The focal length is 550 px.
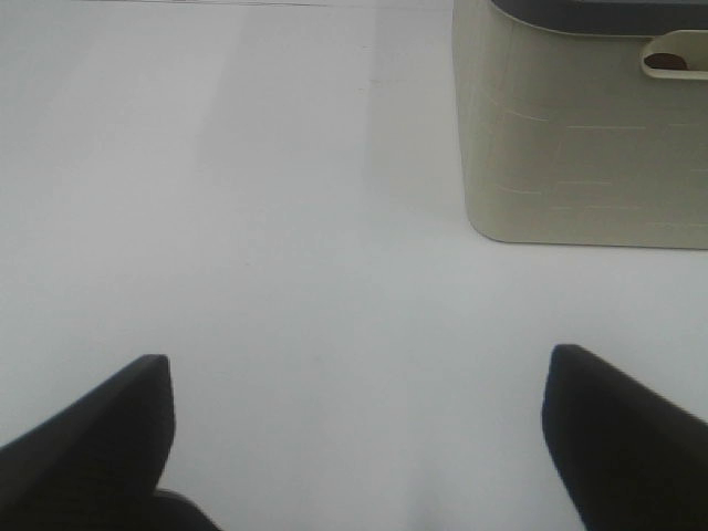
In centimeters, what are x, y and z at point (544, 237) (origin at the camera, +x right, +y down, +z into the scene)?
(14.7, -0.7, 43.0)

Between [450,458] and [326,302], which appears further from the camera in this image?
[326,302]

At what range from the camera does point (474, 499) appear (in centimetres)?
32.9

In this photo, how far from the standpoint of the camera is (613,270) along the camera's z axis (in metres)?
0.429

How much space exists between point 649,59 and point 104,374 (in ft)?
1.290

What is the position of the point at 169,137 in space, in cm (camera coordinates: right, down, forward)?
(-17.6, -10.4, 53.2)

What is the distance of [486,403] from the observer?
365 mm

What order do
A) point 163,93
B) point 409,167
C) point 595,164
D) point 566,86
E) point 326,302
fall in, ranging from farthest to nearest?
point 163,93 > point 409,167 > point 326,302 > point 595,164 > point 566,86

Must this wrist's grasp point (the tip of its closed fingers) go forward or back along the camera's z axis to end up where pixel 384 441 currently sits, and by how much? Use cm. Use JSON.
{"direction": "forward", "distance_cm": 23.0}

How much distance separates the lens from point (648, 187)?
0.377 m

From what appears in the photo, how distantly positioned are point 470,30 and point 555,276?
194mm

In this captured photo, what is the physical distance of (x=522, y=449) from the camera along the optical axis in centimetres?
34.6

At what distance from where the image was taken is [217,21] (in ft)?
2.158

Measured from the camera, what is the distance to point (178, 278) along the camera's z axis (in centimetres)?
43.0

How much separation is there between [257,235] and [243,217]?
0.024 meters

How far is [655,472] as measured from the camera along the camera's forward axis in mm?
82

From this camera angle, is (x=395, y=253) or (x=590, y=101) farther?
(x=395, y=253)

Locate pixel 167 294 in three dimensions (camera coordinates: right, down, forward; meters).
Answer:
(-0.141, 0.037, 0.421)

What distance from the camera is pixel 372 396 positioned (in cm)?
36.9

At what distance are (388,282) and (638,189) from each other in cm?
18.5

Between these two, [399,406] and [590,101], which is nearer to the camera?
[590,101]

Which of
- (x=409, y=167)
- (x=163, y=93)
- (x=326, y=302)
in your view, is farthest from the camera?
(x=163, y=93)

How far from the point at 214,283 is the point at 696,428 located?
0.378 m

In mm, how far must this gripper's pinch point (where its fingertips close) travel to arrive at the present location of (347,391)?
259

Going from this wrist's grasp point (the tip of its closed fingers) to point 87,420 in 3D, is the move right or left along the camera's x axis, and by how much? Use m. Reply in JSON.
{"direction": "left", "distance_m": 0.042}

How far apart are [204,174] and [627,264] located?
0.363m

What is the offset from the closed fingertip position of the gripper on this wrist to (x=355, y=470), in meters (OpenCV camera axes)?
(0.001, 0.106, 0.219)
